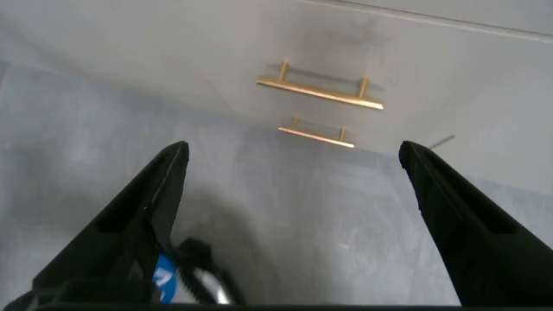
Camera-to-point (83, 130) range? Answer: 840 mm.
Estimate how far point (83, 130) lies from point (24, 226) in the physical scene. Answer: 321 mm.
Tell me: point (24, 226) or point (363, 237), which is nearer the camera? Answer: Point (363, 237).
